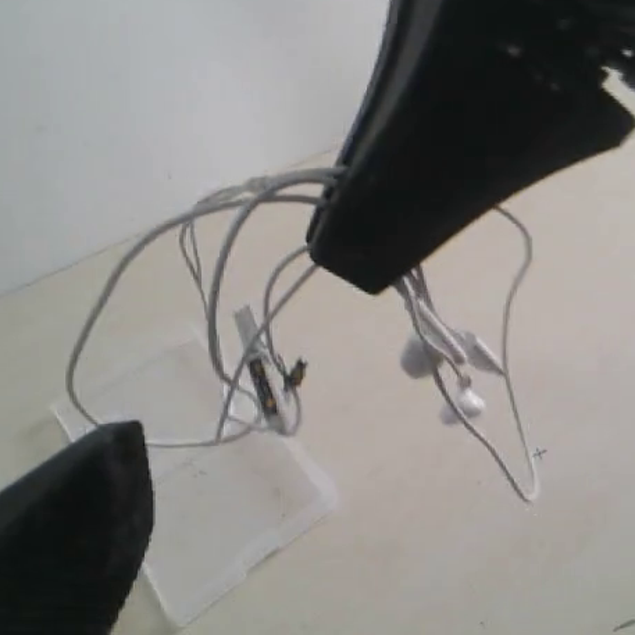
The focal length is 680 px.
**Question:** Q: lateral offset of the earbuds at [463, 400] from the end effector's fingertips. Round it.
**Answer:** 0.05m to the right

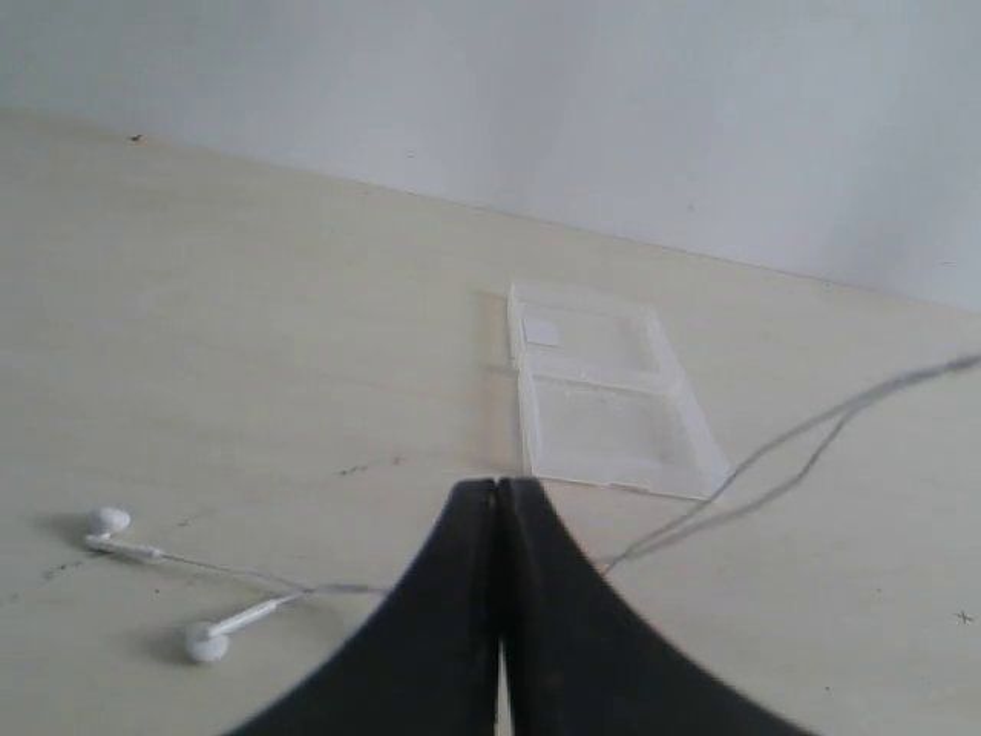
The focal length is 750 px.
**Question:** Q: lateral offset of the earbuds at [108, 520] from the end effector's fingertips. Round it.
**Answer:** 0.16m to the left

